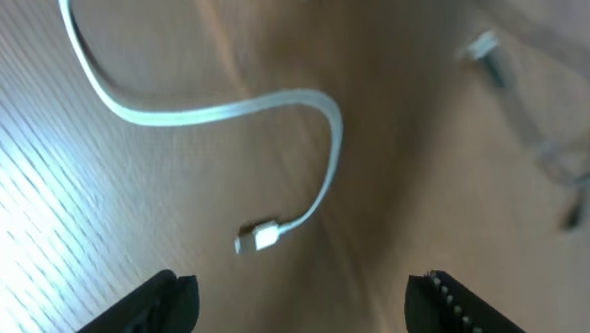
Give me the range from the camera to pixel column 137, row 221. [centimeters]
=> Along the camera's viewing axis, pixel column 137, row 221 is 23.3 cm out.
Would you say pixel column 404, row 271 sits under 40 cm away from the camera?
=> Yes
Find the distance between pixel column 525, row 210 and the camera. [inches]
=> The estimated depth of pixel column 525, row 210 from the camera is 13.0 in.
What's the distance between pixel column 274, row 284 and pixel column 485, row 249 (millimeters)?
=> The distance from pixel column 274, row 284 to pixel column 485, row 249 is 179 mm.
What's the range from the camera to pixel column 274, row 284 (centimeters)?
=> Measured from the camera, pixel column 274, row 284 is 27.0 cm away.
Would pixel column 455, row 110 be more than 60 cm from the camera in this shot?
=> No
